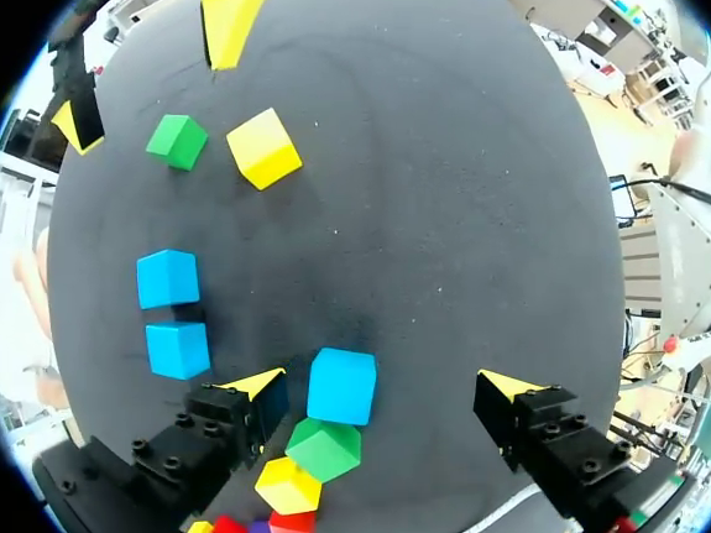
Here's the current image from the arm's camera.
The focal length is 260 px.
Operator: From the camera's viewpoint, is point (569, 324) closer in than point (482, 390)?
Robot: nope
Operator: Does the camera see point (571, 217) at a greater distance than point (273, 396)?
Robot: yep
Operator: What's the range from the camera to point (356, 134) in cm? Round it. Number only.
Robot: 15
